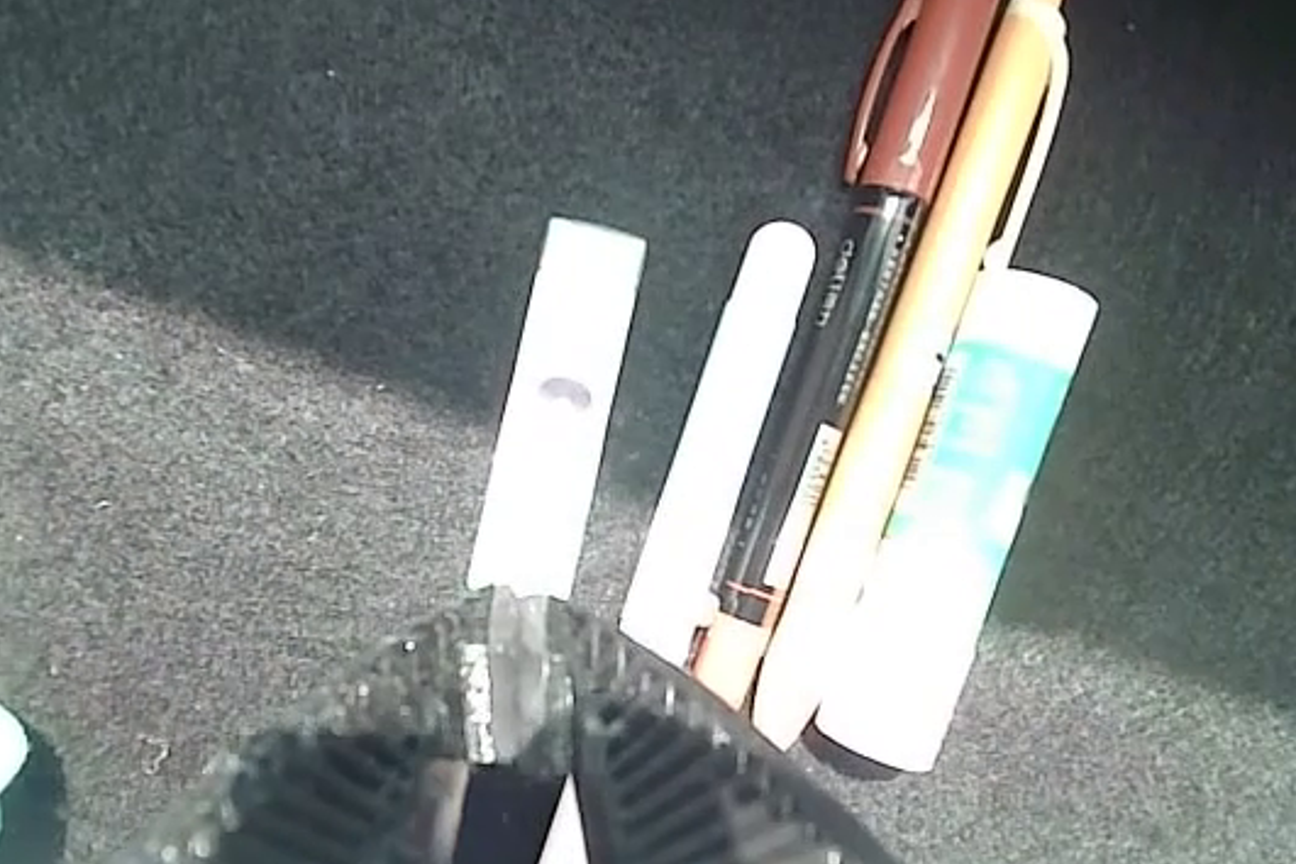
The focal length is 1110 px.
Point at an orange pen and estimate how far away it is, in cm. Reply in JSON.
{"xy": [960, 291], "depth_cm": 18.7}
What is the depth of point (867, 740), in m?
0.19
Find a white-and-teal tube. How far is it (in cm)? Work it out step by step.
Position in the image: (975, 538)
Opposite edges: (866, 755), (1049, 276)
Span in pixels = sqrt((1049 - 866)^2 + (755 - 276)^2) = 513 px
Real span ≈ 8.6 cm
Distance from the camera = focal length * real span / span in pixels = 1110 * 8.6 / 513 = 18.6 cm
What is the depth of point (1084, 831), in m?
0.20
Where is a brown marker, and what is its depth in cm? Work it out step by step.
Position in the image: (882, 242)
Opposite edges: (804, 310), (880, 336)
Span in pixels = sqrt((880 - 804)^2 + (336 - 310)^2) = 80 px
Real span ≈ 1.4 cm
Distance from the camera = focal length * real span / span in pixels = 1110 * 1.4 / 80 = 19.4 cm
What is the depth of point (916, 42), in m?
0.19
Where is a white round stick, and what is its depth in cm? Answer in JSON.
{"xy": [730, 399], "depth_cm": 19.1}
